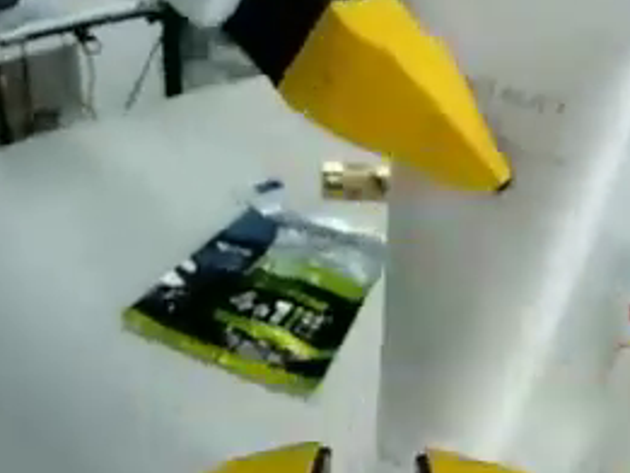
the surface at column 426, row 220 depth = 12.2 cm
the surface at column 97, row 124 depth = 56.1 cm
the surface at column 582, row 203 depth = 10.2 cm
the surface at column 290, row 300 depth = 28.6 cm
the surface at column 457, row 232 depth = 11.8 cm
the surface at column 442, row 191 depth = 11.5 cm
